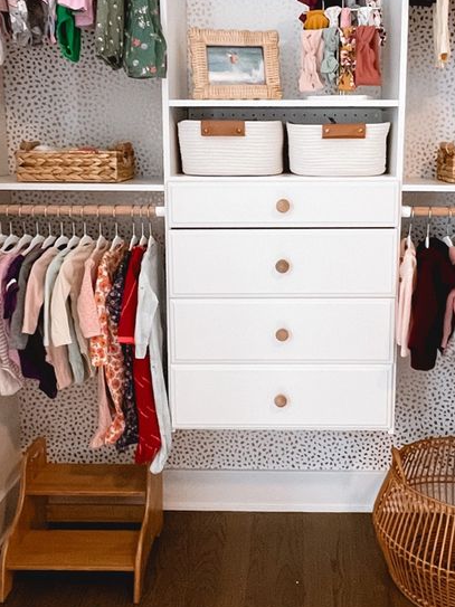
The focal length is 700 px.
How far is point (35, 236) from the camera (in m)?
2.113
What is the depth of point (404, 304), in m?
2.027
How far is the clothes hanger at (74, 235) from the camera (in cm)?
213.2
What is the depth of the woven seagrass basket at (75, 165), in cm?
206.8
